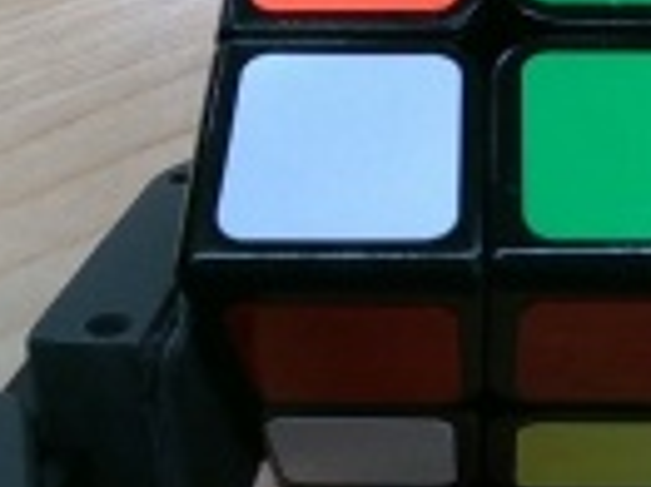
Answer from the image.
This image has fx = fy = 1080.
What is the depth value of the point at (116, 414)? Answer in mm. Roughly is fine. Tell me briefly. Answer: Somewhere near 69 mm.
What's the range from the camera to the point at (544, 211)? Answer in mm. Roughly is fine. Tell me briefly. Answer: 62 mm from the camera.
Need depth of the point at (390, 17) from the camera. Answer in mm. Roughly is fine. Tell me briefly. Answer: Estimated at 70 mm.
